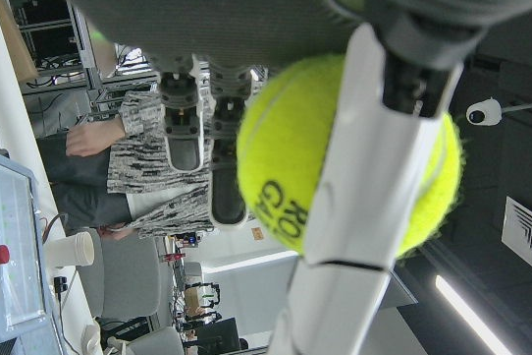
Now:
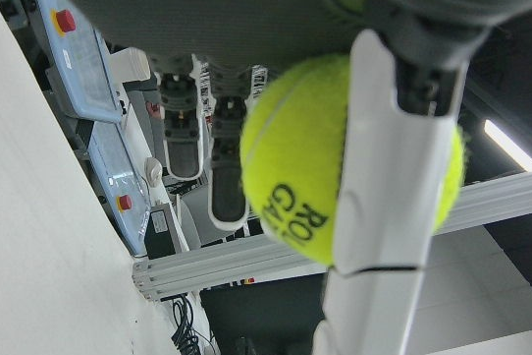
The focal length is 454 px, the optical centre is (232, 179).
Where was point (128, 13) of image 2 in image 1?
on the gripper
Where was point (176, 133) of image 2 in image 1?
moved
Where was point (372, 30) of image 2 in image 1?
on the gripper
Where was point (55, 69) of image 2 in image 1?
out of view
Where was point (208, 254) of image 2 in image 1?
out of view
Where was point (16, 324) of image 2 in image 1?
out of view
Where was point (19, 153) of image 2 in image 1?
out of view
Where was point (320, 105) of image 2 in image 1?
moved
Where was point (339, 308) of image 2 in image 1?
on the gripper
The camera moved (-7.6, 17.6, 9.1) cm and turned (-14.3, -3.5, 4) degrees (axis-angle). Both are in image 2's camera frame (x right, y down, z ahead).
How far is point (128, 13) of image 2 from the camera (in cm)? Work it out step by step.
Same point in image 1: it moves with the camera, so can't triangulate
Estimated depth ≈ 8.4 cm
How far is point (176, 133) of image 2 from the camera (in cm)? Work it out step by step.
Same point in image 1: it moved, so can't triangulate
Estimated depth ≈ 19.6 cm
